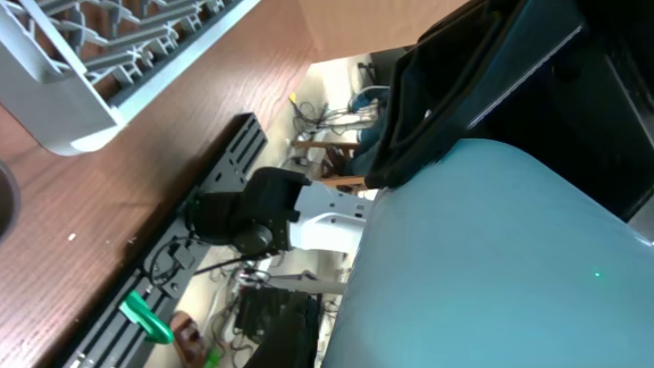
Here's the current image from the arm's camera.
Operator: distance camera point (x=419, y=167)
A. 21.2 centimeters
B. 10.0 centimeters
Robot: B
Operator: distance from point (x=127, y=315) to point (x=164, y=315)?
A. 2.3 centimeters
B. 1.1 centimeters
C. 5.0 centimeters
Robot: C
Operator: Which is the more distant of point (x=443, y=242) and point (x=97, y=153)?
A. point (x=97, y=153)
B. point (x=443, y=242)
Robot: A
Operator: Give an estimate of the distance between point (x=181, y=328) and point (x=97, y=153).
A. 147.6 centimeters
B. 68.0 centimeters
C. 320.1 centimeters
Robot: A
